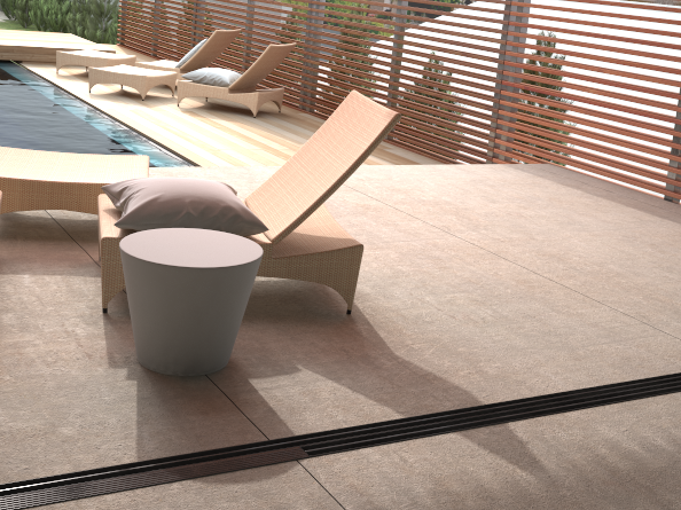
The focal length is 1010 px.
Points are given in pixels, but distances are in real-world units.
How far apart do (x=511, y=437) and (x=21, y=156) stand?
3.08m

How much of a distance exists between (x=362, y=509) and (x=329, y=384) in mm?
821

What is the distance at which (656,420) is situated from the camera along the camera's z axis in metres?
3.36

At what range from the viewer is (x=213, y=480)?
8.94 feet

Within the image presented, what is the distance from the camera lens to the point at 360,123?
13.9ft

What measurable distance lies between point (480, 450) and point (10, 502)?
1291 mm

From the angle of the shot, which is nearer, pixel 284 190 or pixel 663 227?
pixel 284 190

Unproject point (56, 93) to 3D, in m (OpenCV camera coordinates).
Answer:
(-3.21, -1.83, 11.42)

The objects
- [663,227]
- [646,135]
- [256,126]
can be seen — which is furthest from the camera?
[256,126]

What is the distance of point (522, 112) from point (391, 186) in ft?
10.4

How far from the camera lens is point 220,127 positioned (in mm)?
10177

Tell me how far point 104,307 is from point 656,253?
3.15m

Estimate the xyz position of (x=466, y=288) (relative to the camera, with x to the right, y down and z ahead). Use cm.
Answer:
(57, 15, 463)

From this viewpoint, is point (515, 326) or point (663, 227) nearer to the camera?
point (515, 326)

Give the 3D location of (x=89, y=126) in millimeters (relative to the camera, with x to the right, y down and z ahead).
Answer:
(-2357, -1209, 9530)

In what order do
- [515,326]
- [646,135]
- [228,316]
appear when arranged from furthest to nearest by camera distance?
[646,135], [515,326], [228,316]

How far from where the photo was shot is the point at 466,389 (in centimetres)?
351

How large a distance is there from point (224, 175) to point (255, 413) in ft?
11.4

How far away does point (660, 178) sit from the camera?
715 centimetres

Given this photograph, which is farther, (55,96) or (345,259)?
(55,96)

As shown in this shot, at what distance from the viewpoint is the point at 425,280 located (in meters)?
4.69

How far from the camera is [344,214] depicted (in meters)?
5.78

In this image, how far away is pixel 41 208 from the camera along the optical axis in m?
4.66
